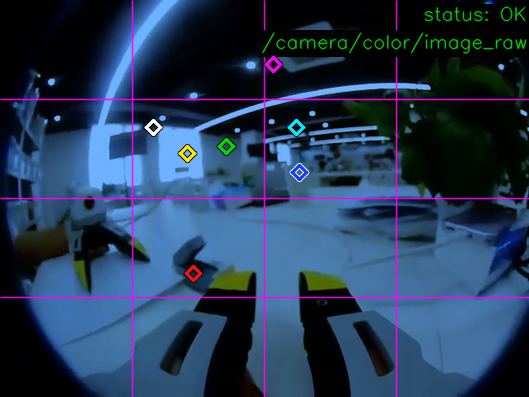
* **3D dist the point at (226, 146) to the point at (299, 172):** 573 centimeters.
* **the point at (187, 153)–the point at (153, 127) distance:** 133 centimeters.
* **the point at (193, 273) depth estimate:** 15 centimeters.
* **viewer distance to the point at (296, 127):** 514 centimeters.
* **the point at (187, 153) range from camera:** 467 centimeters.
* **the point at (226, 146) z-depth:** 575 centimeters.
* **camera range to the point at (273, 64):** 257 centimeters.
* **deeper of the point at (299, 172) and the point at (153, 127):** The point at (153, 127).
